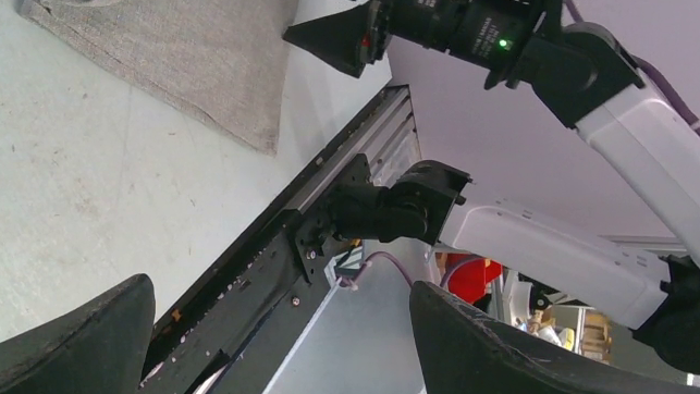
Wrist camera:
(1) Is the cloth at (179, 29) left or right of the robot hand?
Solution: left
(2) How much reach is still needed along the approach axis to get level with the cloth at (179, 29), in m?
Solution: roughly 0.281 metres
